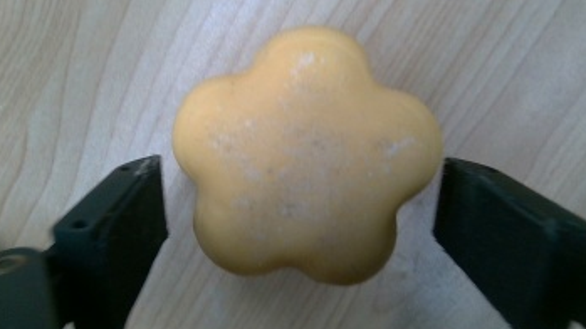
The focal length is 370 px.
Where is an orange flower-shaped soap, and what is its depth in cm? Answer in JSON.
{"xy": [306, 145], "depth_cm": 7.7}
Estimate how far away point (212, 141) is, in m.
0.078
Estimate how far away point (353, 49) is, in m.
0.072
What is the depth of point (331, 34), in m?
0.074
